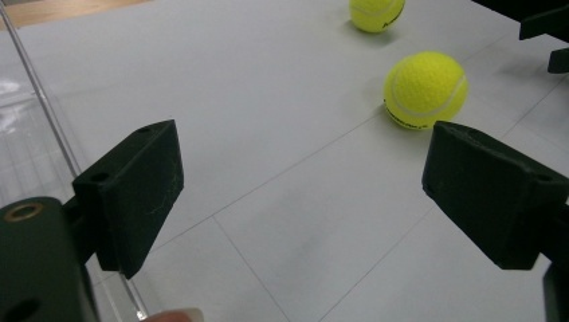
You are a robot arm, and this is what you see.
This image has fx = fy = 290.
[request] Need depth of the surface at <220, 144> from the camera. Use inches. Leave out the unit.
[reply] 8.9
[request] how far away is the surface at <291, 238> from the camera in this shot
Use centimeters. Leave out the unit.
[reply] 18.7
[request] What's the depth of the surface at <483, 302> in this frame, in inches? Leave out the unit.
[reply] 7.1
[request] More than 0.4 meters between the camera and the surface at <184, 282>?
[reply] no
